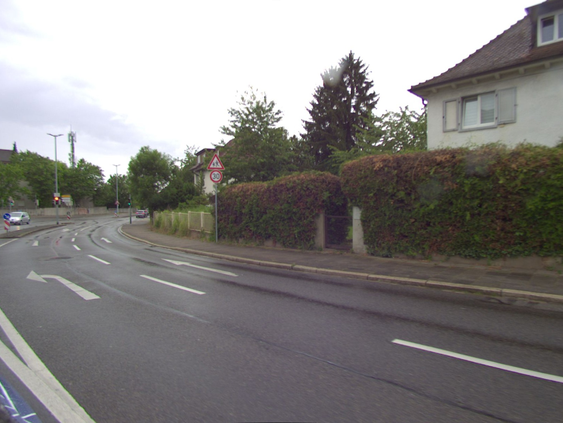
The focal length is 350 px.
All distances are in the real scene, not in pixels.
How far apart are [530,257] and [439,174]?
2.65m

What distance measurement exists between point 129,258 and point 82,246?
6815 millimetres

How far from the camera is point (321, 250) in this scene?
12019 mm

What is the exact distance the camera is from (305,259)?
10.8m

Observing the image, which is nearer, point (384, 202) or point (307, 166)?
point (384, 202)

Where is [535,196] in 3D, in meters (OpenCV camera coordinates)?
(5.35, -0.32, 7.44)

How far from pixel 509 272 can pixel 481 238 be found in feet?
3.17

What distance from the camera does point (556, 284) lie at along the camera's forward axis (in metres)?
6.57

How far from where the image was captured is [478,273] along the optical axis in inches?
313

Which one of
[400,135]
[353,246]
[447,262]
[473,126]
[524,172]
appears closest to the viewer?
[524,172]

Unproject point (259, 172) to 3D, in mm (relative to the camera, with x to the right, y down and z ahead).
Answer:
(-1286, -2185, 20080)

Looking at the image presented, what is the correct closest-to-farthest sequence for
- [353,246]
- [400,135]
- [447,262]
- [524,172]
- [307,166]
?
1. [524,172]
2. [447,262]
3. [353,246]
4. [307,166]
5. [400,135]

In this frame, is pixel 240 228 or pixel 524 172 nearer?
pixel 524 172

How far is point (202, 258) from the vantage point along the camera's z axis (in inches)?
503

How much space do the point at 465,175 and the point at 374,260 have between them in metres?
3.19

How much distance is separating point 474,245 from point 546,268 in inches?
56.7

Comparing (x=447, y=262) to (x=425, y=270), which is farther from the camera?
(x=447, y=262)

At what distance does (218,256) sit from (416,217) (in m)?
6.89

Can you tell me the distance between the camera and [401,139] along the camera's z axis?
78.9 ft

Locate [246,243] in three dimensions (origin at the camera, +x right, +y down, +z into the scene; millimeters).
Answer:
(-1522, 1332, 15208)

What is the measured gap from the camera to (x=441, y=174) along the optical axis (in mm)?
8618

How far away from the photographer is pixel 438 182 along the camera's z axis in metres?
8.69

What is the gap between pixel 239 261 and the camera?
1150 cm
